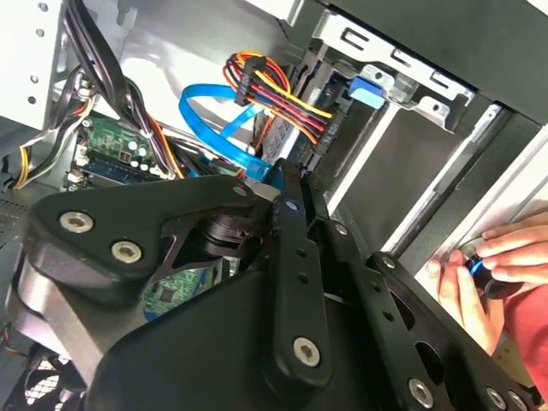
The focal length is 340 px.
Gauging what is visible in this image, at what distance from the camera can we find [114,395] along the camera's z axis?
5.0 centimetres

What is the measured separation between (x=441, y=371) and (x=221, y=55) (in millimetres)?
288

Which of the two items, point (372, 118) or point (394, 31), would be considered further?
point (372, 118)

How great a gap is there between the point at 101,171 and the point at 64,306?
0.896 feet

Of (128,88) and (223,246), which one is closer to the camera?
(223,246)

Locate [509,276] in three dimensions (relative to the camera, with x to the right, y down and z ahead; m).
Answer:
(0.266, 0.082, 0.378)

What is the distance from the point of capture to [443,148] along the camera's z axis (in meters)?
0.192

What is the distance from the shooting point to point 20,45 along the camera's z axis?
143mm

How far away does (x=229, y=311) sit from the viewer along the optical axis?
0.241 ft

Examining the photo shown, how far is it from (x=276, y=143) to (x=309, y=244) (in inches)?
5.11

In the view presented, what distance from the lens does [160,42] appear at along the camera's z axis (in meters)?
0.291

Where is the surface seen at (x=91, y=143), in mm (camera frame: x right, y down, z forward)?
(-169, -56, 314)

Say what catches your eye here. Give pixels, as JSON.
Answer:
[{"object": "looped blue data cable", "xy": [214, 121]}]

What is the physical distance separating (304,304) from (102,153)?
307 millimetres

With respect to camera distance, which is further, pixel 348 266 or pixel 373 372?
pixel 348 266

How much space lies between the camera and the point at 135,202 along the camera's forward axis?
0.083m

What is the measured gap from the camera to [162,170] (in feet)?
0.946

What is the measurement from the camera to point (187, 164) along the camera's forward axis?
277 mm
